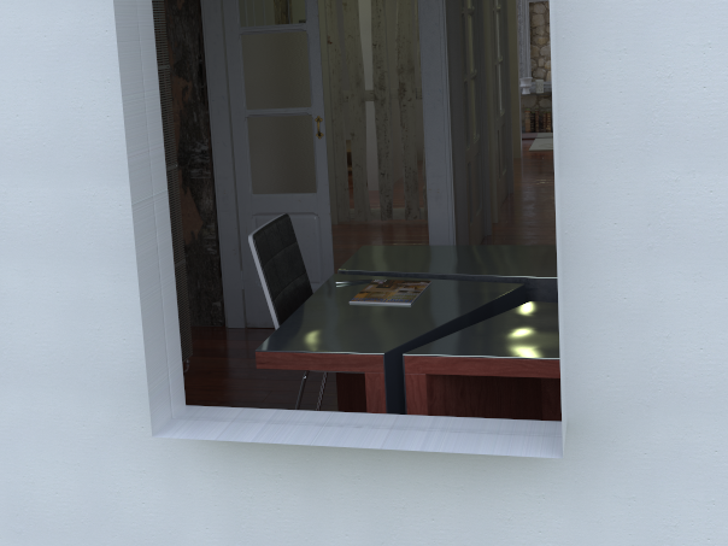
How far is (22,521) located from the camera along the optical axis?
2.94 metres

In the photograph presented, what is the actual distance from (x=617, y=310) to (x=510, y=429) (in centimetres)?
36

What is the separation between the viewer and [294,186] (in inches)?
220

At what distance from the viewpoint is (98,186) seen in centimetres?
265

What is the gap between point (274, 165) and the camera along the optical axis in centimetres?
558

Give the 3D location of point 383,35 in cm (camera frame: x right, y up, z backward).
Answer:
(16, 183, -812)

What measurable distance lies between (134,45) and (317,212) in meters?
3.18

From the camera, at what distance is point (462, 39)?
6442mm

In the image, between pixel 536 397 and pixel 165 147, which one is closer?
pixel 536 397

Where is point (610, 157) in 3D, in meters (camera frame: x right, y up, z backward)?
(0.54, 0.25, -2.35)

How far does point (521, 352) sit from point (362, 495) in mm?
692

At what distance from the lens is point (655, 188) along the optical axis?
7.71ft

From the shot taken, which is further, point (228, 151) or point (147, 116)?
point (228, 151)

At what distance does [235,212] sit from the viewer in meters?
5.66

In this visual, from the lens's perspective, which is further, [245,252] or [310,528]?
[245,252]

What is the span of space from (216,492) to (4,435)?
0.62 meters

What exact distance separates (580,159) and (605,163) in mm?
54

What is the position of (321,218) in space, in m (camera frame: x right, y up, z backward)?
(-0.22, 0.28, -5.57)

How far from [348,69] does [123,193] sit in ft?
19.0

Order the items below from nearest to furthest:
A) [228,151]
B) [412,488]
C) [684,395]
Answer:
[684,395] → [412,488] → [228,151]

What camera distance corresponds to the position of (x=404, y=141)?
27.2ft

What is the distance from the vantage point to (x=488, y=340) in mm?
3225

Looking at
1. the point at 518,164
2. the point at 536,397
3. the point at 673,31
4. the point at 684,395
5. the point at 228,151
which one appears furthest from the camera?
the point at 518,164
